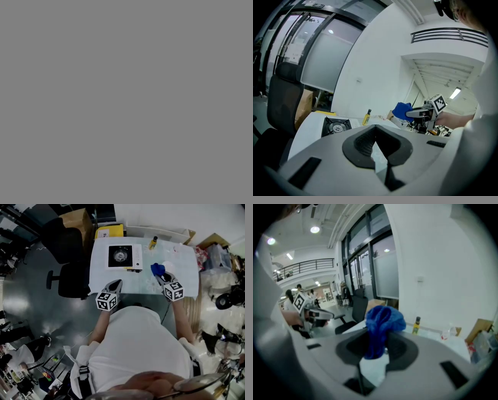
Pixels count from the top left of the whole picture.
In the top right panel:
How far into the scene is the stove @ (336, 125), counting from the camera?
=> The camera is 35.6 cm from the stove @ (336, 125).
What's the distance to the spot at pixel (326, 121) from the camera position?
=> Looks like 34.0 cm.
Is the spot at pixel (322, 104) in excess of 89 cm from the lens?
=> yes
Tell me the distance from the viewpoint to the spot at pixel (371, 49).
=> 98.3 cm, roughly.
